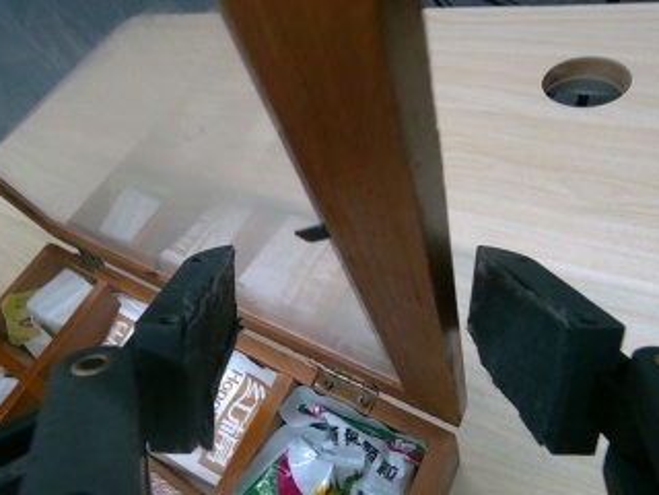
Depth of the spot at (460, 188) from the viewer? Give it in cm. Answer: Approx. 27.3 cm.
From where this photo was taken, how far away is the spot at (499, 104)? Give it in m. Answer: Approx. 0.303 m.
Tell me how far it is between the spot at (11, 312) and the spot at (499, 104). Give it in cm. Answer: Approx. 33.3 cm.
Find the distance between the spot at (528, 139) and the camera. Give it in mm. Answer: Approx. 279 mm.
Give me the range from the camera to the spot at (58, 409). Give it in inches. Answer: Approx. 2.2 in.
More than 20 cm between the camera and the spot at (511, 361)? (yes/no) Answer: No.
